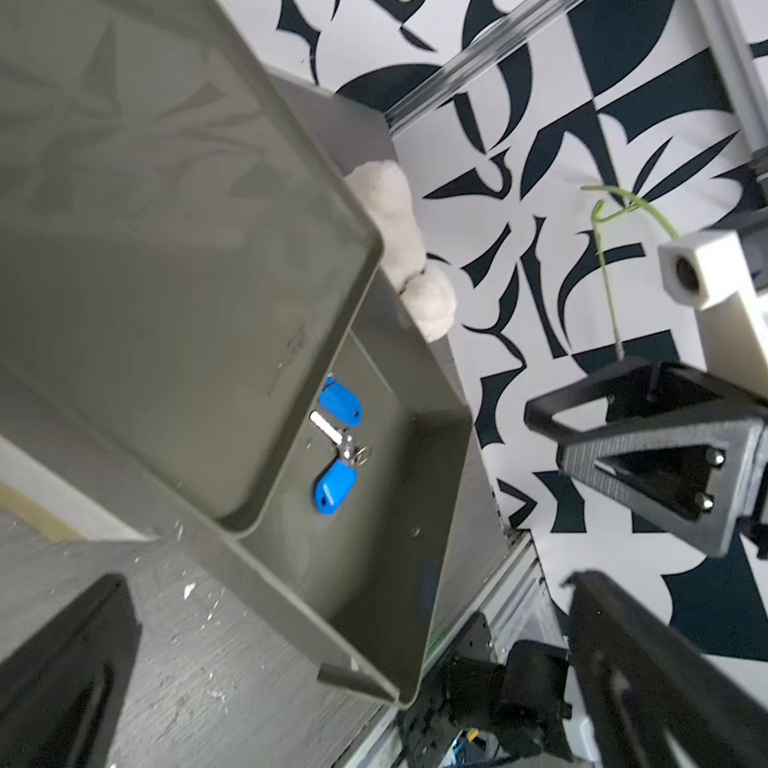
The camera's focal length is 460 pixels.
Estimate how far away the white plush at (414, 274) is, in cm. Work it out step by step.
Physical size ≈ 21.9 cm
Edges: (368, 163), (441, 337)
Size in the image = √((441 − 368)² + (337 − 163)²) = 189 px
Distance from the camera = focal length × physical size ÷ size in the image = 460 × 21.9 ÷ 189 = 53.3 cm
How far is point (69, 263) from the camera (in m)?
0.160
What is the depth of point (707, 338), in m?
0.239
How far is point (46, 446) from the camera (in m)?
0.176
